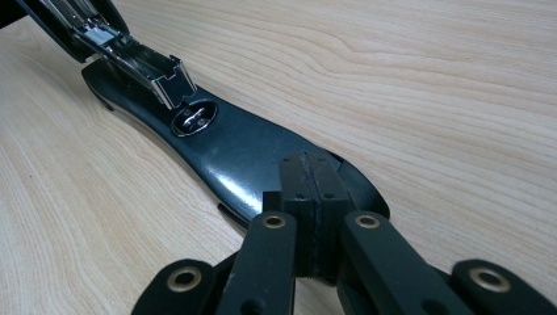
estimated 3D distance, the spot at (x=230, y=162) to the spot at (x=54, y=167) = 5.1 in
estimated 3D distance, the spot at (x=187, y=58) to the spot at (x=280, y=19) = 3.3 in
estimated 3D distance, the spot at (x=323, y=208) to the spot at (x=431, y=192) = 2.8 in
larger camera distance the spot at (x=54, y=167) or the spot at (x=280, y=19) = the spot at (x=280, y=19)
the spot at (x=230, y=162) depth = 5.3 in
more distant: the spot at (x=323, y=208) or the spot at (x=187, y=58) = the spot at (x=187, y=58)
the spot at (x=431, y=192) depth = 4.7 in
